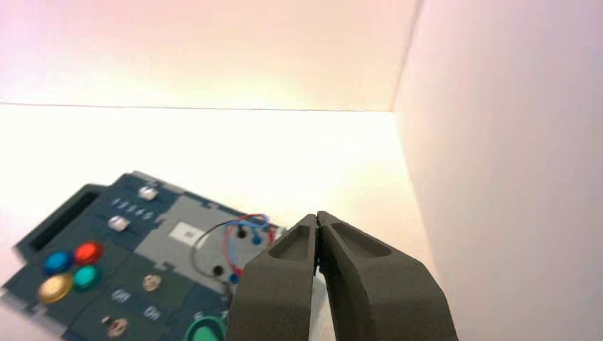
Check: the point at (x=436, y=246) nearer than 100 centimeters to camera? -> yep
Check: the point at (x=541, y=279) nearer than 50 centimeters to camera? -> yep
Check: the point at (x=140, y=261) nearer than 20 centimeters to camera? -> nope
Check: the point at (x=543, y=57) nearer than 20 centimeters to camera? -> nope
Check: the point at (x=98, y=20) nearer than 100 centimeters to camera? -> yep
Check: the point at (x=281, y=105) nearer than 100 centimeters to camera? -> yep
